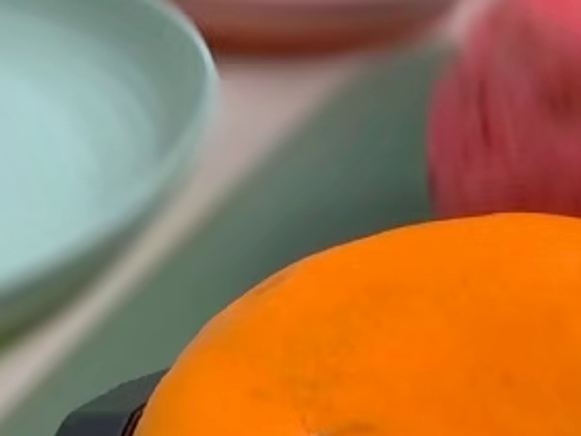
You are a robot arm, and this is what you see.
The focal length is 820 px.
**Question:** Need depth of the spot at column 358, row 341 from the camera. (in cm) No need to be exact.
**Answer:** 7cm

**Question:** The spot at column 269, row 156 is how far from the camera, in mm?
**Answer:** 236mm

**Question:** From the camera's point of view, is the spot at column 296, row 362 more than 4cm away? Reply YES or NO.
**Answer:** YES

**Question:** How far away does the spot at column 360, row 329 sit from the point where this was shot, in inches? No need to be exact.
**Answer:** 3in

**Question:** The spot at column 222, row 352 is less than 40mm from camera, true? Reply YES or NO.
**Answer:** NO

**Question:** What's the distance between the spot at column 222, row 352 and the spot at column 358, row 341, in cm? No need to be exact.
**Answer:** 1cm

